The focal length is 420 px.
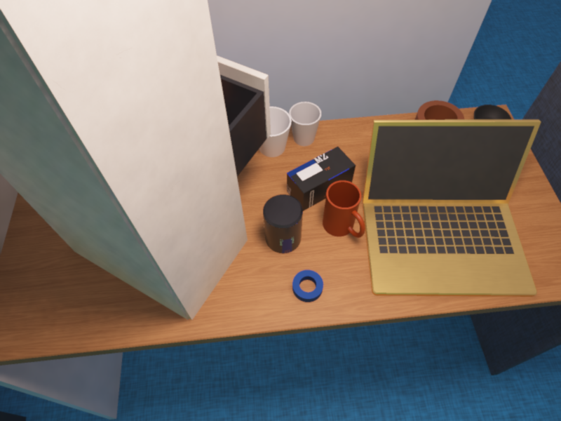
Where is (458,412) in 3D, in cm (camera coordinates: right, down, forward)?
(57.9, 65.9, 136.3)

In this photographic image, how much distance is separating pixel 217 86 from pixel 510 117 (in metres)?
0.79

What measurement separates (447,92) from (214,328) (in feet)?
3.52

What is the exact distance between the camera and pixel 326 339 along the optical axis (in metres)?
1.50

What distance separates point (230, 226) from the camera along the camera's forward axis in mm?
744

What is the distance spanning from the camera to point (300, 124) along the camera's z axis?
92.0 centimetres

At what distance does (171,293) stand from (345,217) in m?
0.35

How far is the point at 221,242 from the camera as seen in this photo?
73.8 centimetres

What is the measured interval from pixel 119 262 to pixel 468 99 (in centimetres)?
200.2

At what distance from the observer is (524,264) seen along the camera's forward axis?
810 millimetres

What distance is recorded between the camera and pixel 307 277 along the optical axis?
801 millimetres

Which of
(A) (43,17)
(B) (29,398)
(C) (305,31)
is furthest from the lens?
(B) (29,398)

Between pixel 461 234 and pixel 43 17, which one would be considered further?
pixel 461 234

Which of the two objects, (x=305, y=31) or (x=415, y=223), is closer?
(x=415, y=223)

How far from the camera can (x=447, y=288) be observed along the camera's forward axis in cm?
78.7

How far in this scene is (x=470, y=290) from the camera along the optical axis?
2.572 feet

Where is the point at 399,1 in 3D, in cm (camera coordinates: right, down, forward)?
(30.5, -53.6, 107.3)
